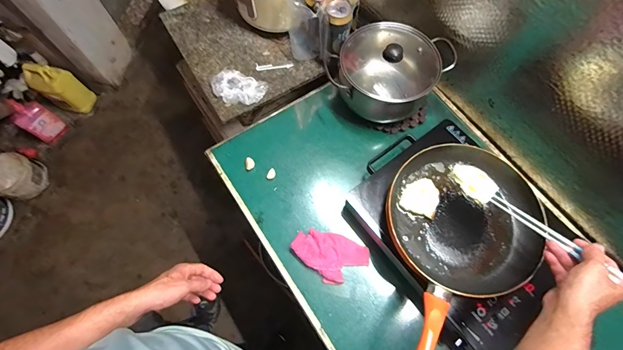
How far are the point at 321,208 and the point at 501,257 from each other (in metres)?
0.368

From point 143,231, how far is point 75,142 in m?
0.668

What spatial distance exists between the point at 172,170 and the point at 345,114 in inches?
46.18

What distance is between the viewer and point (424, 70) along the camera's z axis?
2.358 ft

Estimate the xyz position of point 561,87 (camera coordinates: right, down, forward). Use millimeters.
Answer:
(459, -161, 575)

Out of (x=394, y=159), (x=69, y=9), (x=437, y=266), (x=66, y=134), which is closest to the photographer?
(x=437, y=266)

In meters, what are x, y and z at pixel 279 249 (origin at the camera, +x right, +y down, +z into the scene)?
(-0.069, 0.160, 0.674)

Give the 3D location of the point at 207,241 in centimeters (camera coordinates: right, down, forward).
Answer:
(-48.0, 30.7, 144.6)

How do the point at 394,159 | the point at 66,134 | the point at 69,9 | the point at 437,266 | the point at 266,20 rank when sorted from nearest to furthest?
the point at 437,266 < the point at 394,159 < the point at 266,20 < the point at 69,9 < the point at 66,134

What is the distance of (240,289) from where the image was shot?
1.427m

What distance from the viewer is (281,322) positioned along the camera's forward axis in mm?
1411

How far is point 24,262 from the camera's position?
1.538 m

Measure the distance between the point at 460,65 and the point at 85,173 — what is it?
69.35 inches

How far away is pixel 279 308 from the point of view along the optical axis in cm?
142.4

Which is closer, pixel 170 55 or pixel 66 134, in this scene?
pixel 66 134

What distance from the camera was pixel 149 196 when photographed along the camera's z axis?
1.651 meters

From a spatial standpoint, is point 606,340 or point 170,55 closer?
point 606,340

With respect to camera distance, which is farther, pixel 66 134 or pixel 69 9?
pixel 66 134

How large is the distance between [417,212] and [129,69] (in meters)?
1.899

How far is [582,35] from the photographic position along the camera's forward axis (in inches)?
19.92

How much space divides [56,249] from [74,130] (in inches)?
25.57

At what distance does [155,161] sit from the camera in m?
1.590

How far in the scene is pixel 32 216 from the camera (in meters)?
1.589
